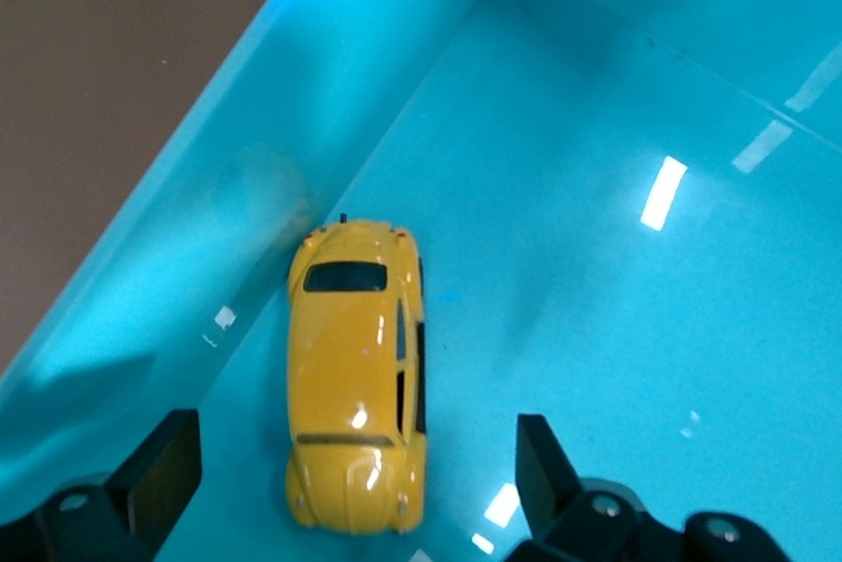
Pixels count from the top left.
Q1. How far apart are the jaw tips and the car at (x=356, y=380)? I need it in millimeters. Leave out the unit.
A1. 14

